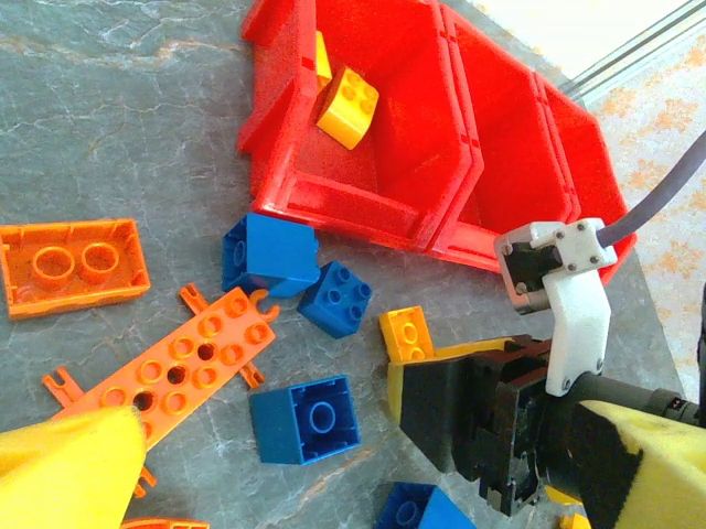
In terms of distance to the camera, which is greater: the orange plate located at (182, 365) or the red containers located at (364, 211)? the red containers
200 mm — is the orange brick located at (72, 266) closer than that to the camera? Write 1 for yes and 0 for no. 1
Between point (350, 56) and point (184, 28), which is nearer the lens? point (184, 28)
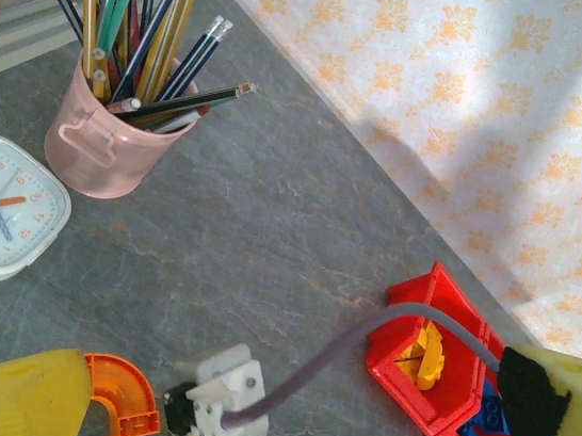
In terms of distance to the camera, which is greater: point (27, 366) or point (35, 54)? point (35, 54)
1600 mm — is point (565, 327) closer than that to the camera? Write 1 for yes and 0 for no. 1
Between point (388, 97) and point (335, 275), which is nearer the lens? point (335, 275)
